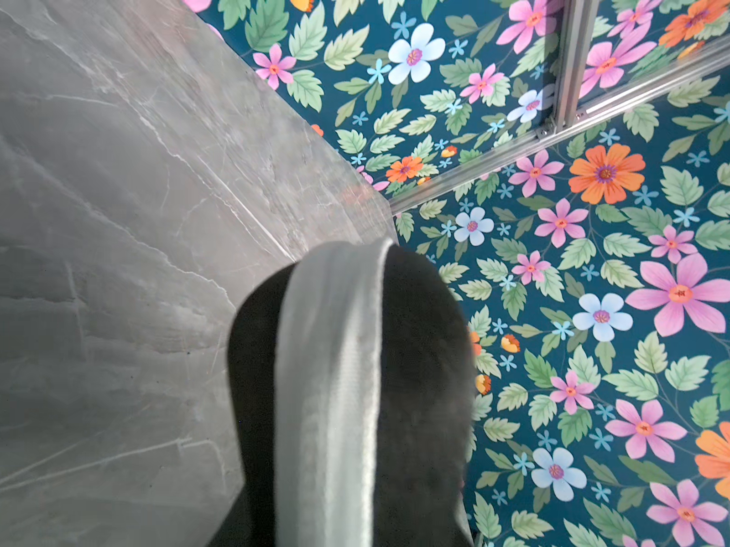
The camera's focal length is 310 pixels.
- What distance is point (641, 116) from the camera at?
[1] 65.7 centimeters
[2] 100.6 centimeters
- 1
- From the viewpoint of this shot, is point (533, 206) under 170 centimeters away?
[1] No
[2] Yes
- 2
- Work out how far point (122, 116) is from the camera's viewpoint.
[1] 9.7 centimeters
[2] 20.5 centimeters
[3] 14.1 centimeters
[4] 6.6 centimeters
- 2
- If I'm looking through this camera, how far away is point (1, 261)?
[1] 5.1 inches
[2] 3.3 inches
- 1
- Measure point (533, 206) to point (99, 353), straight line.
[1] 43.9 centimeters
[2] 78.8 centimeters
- 2
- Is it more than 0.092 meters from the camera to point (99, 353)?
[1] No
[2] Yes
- 2
